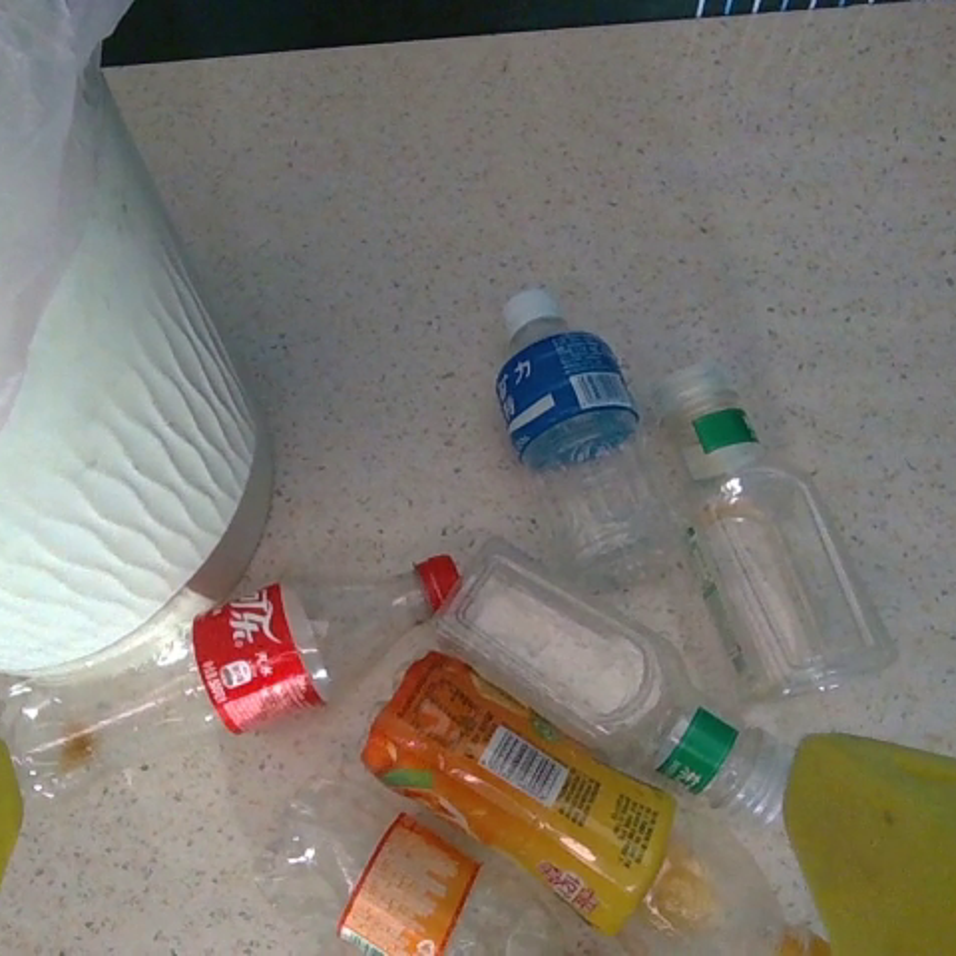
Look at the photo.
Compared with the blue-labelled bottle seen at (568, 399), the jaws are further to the left in the image.
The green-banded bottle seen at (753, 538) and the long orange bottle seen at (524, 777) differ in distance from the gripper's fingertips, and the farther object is the green-banded bottle.
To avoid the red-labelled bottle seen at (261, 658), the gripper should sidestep right.
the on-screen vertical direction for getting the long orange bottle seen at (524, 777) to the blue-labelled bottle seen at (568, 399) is up
